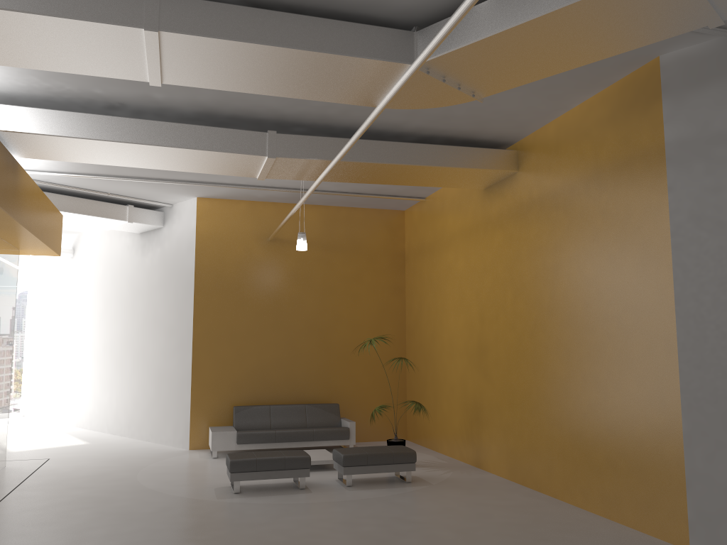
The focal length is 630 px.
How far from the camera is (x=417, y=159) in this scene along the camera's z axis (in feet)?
26.3

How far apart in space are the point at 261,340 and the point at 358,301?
199cm

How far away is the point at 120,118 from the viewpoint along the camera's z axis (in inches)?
277

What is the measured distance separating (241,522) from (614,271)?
4.59 m

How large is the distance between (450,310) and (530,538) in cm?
491

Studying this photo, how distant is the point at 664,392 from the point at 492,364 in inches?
130

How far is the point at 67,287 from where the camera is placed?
600 inches

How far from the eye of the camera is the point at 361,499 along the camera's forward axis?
735cm

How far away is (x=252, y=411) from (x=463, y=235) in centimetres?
472

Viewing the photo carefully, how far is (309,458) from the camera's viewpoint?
7.89 m

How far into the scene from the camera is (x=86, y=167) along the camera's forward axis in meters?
9.62

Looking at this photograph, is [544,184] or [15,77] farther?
[544,184]

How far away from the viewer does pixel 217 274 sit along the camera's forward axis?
11447mm

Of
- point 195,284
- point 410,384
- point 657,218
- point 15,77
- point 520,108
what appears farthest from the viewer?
point 410,384

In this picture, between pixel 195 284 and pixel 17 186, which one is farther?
pixel 195 284

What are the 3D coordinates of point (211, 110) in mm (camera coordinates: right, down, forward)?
(-1771, -1887, 7322)

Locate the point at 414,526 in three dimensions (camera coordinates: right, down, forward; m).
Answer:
(0.51, 2.51, 6.22)

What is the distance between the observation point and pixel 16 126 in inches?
265

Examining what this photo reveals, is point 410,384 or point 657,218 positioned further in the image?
point 410,384

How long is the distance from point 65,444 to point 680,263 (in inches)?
424

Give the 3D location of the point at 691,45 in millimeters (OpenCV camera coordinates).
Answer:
(3016, -2084, 5784)

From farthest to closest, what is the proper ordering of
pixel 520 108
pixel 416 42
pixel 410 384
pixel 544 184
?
pixel 410 384
pixel 544 184
pixel 520 108
pixel 416 42

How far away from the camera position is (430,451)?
1073 centimetres
